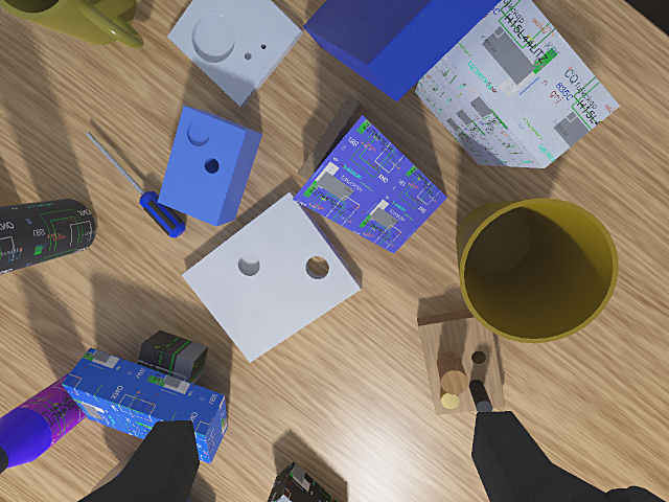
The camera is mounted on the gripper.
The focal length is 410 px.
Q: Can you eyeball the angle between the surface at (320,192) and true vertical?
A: 39 deg.
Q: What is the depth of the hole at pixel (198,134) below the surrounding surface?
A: 3 mm.
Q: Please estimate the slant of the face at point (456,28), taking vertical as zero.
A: 62 deg.
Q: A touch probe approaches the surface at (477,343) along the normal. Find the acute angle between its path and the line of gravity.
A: 0 deg.
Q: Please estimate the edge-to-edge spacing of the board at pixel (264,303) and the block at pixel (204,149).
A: 11 mm.
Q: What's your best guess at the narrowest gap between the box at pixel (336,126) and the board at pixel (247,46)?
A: 67 mm.
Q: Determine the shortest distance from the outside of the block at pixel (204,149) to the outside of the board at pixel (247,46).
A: 14 mm.
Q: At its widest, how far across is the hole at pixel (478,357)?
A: 12 mm.
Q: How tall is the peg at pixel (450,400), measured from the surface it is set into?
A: 12 mm.
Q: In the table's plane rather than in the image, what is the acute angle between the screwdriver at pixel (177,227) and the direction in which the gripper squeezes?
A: 49 deg.
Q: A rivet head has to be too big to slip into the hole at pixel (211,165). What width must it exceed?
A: 13 mm.
